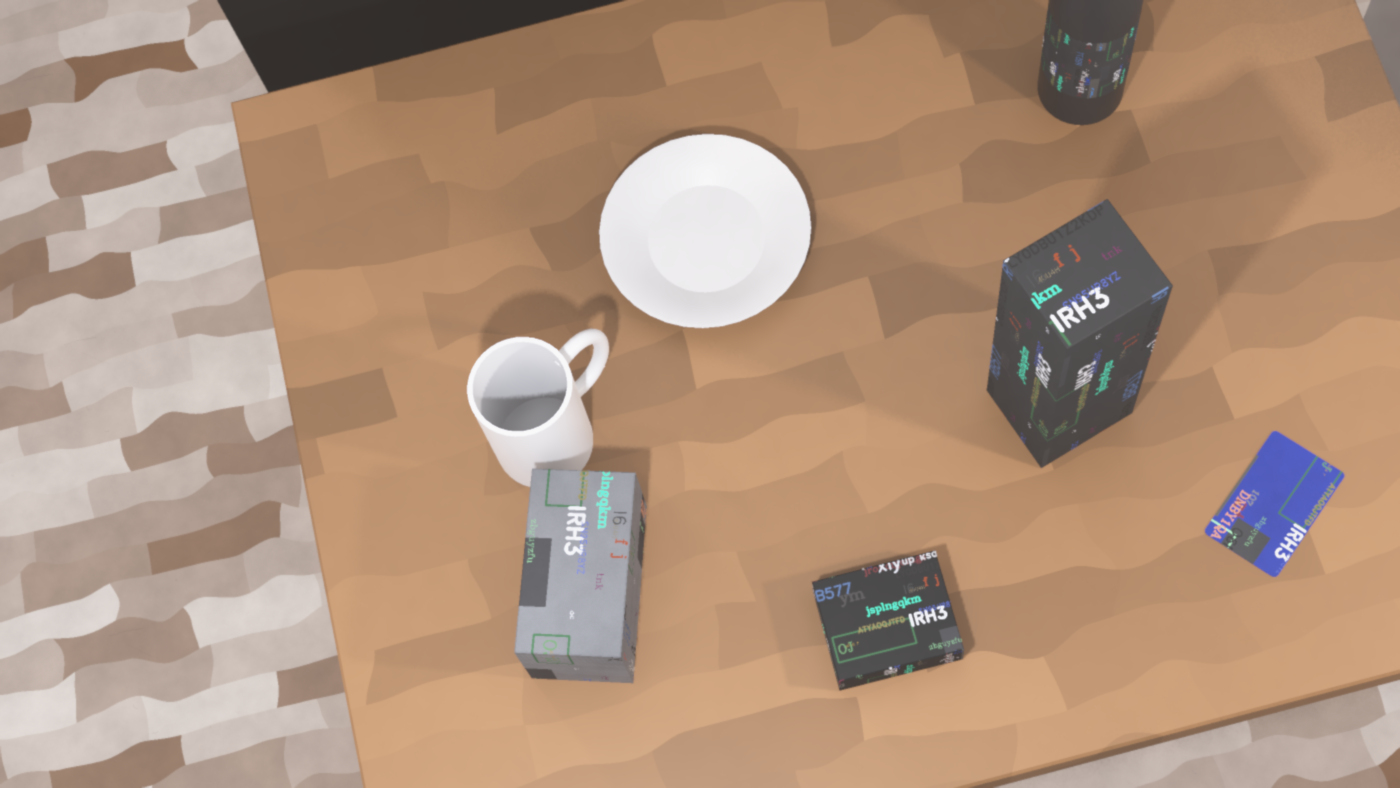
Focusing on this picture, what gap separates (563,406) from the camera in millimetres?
1362

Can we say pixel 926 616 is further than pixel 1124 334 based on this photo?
Yes

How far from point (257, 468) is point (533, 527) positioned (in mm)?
941

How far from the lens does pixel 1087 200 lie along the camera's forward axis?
4.916 ft

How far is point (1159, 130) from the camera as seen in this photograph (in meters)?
1.51

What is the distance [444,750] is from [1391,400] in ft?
2.16

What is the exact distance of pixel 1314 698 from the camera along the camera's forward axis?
54.38 inches

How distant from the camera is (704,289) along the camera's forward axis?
58.80 inches

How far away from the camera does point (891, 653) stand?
4.504 ft

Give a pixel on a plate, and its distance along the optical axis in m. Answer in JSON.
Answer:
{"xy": [705, 231], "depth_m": 1.509}

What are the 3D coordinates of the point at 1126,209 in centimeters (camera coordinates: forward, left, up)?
(149.4, -29.2, 12.6)

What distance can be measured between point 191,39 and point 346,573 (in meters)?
1.15

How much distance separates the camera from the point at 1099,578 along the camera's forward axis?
4.614ft

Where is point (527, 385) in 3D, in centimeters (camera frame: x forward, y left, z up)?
(145.1, 11.5, 0.6)

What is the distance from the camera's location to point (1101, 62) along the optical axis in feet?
4.71

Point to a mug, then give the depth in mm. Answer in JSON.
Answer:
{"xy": [533, 396], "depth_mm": 1471}

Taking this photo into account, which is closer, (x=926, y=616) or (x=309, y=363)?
(x=926, y=616)

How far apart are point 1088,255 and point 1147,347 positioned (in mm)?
102

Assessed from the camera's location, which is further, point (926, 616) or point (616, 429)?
point (616, 429)
